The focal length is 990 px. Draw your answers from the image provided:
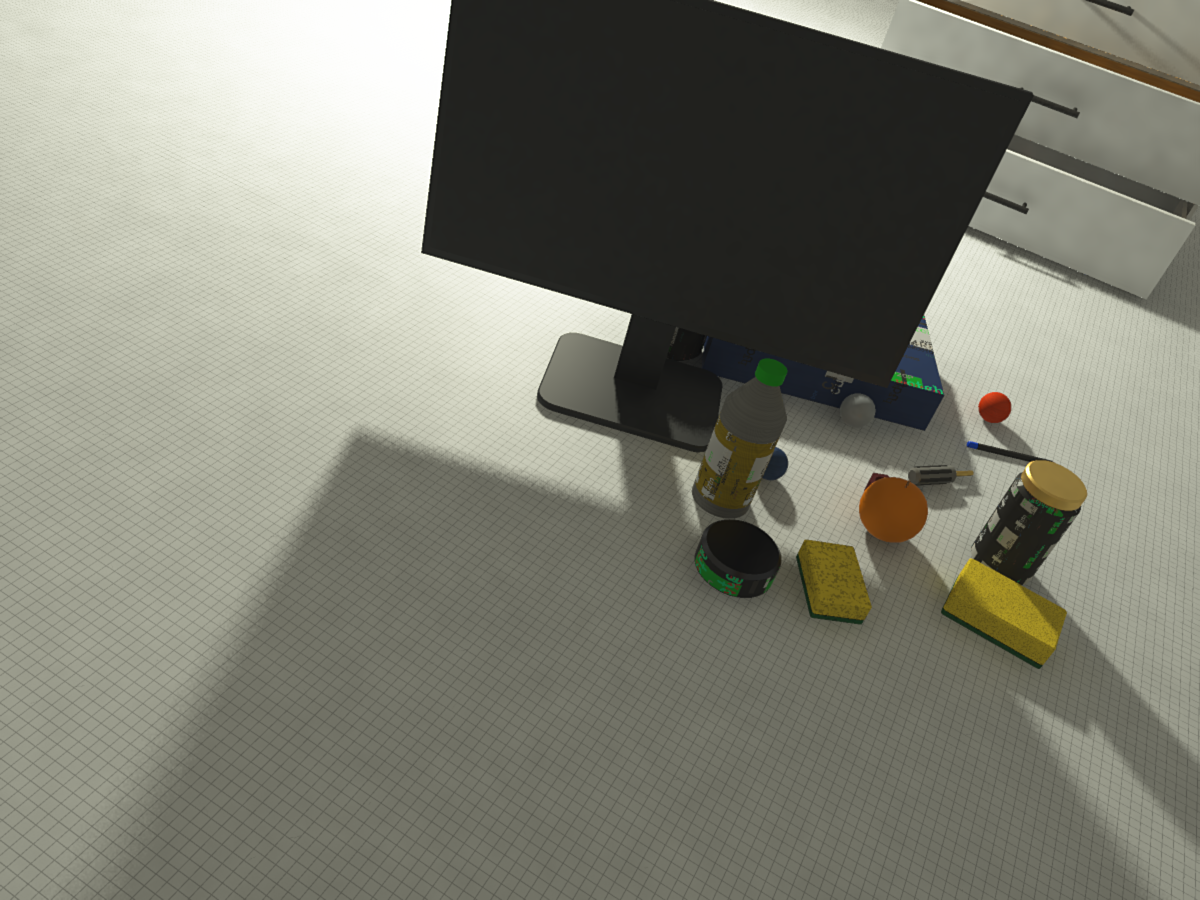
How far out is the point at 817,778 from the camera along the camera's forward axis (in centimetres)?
85.3

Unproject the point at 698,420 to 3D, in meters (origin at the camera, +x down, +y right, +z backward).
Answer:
(-0.036, 0.120, -1.200)

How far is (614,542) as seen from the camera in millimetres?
1021

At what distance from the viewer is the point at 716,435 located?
104.7cm

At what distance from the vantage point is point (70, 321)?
3.608 feet

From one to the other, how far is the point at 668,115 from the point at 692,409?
14.13 inches

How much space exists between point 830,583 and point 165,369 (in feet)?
2.441

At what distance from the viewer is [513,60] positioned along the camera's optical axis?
100.7 cm

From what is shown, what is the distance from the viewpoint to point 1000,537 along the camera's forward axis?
3.539 ft

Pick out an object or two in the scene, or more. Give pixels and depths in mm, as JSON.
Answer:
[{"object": "ball", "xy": [857, 410], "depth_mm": 1251}, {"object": "sponge", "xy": [1005, 613], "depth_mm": 1019}]

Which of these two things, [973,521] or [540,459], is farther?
[973,521]

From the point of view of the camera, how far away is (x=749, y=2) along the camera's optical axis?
2.840m

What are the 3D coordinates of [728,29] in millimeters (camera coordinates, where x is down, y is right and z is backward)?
(-406, 124, -953)

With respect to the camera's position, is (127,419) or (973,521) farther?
(973,521)

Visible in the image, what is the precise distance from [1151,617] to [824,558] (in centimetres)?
40.8

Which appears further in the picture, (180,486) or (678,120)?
(678,120)

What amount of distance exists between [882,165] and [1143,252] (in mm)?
1014

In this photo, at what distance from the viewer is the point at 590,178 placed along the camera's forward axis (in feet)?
3.506
